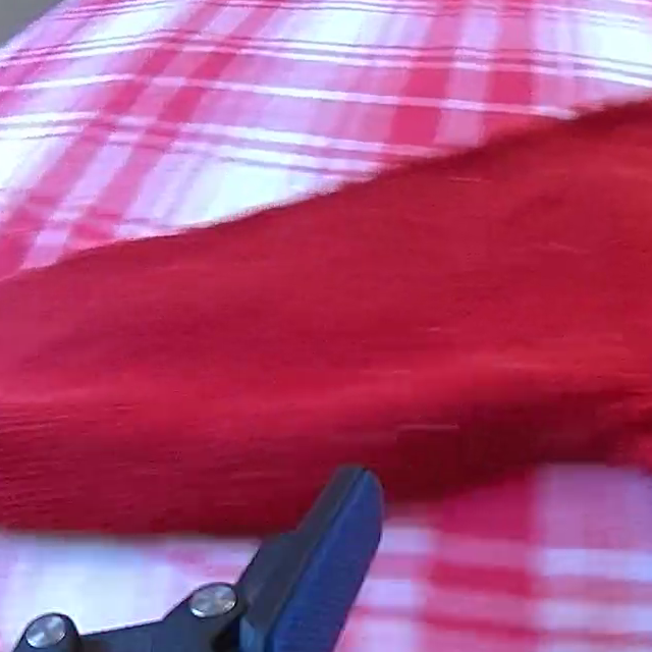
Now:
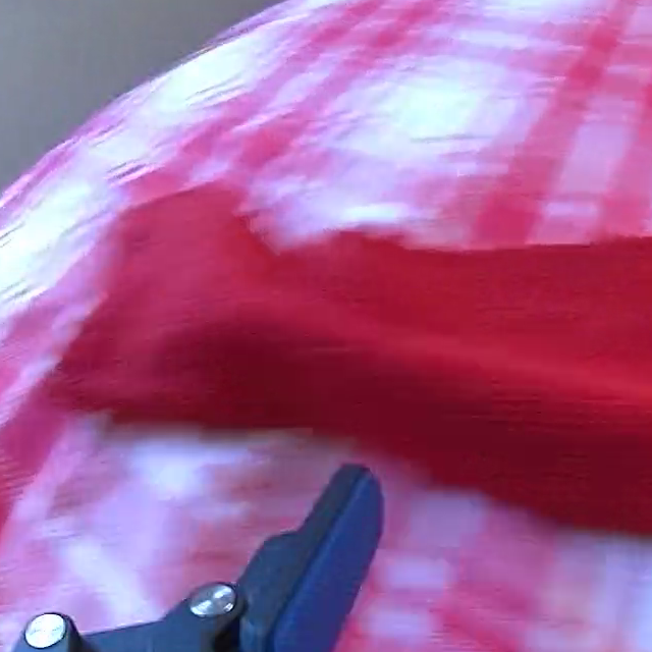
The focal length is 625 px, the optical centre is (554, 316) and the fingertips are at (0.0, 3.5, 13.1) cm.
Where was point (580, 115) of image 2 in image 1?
[105, 137]
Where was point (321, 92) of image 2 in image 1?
out of view
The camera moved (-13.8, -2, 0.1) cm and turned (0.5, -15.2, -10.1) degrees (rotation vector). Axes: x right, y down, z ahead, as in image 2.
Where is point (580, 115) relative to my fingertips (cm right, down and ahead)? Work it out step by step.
Match in image 1: (105, 137)
Lens distortion: too large to triangulate
Depth by eye ~ 27.2 cm
Right of the camera ~ 1.2 cm
Down from the camera ~ -9.1 cm
Offset = (right, down, depth) - fingertips = (1.2, -9.1, 27.2) - (0.0, 3.5, 13.1) = (1.2, -12.6, 14.1) cm
Between the fingers? no
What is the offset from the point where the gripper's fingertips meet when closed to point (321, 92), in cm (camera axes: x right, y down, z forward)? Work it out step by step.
Match in image 1: out of view, so can't triangulate
Depth by eye ~ 28.0 cm
Right of the camera ~ -11.5 cm
Down from the camera ~ -11.1 cm
Offset = (right, down, depth) - fingertips = (-11.5, -11.1, 28.0) - (0.0, 3.5, 13.1) = (-11.5, -14.6, 14.9) cm
Between the fingers? no
